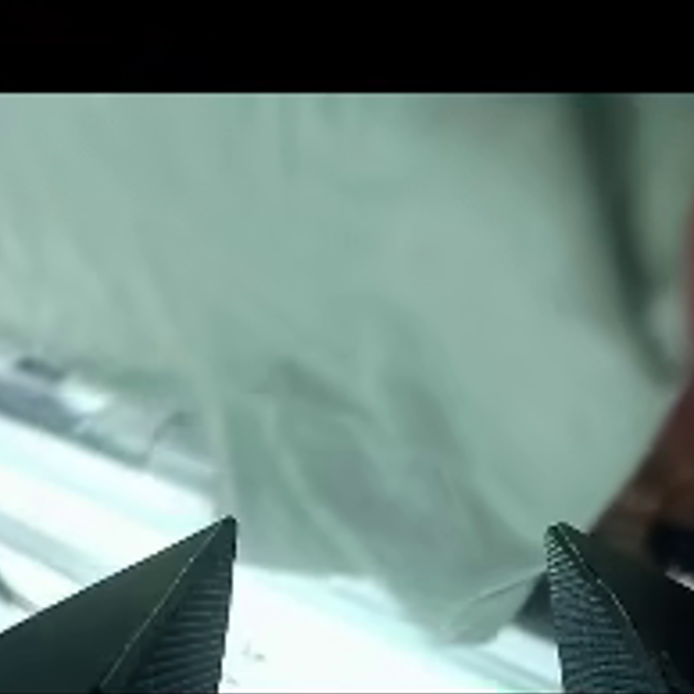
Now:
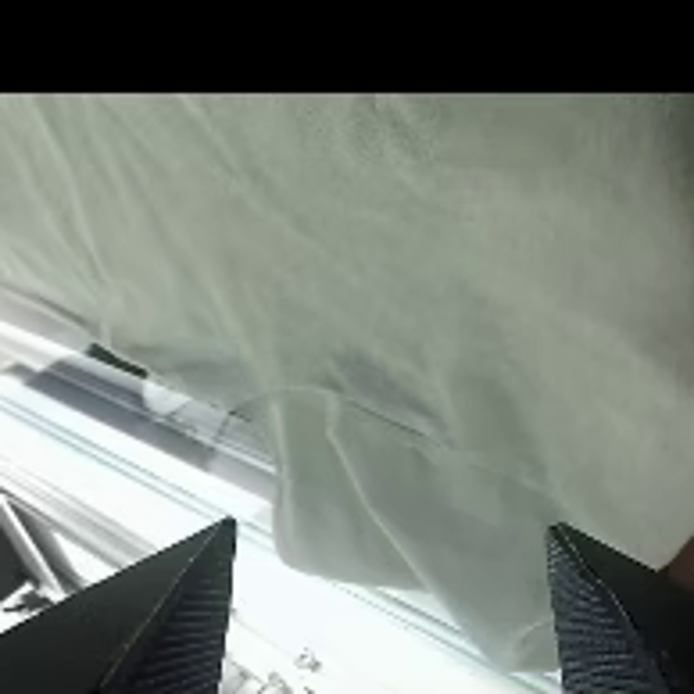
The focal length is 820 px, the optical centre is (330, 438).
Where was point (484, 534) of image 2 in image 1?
[416, 521]
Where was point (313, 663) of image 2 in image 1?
[256, 656]
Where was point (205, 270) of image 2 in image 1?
[141, 287]
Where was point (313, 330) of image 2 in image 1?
[248, 341]
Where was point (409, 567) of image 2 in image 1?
[347, 557]
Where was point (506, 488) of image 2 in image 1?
[434, 477]
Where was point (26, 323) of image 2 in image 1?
out of view
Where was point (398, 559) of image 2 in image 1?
[338, 550]
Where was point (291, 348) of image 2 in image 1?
[227, 358]
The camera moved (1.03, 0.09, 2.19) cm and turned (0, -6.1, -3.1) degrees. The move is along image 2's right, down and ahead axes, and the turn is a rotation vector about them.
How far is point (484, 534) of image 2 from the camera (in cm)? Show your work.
In image 1: (416, 521)
Lens distortion: small
Corrected for the turn = (416, 521) rotated by (0, 6.1, 3.1) degrees = (501, 529)
Disparity in x = 501 - 484 = 17 px
Pixels from centre = 501 - 330 = 171 px
Depth = (focal length * move right - pixels from centre * move ahead) / disparity = (820 * 1.03 - 171 * 2.19) / 17 = (844.6 - 374.49) / 17 = 470.11 / 17 = 27.7 cm
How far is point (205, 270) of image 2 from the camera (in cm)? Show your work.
In image 1: (141, 287)
Lens distortion: small
Corrected for the turn = (141, 287) rotated by (0, 6.1, 3.1) degrees = (239, 282)
Disparity in x = 239 - 205 = 34 px
Pixels from centre = 239 - 330 = -91 px
Depth = (focal length * move right - pixels from centre * move ahead) / disparity = (820 * 1.03 - (-91) * 2.19) / 34 = (844.6 - (-199.29)) / 34 = 1043.89 / 34 = 30.7 cm
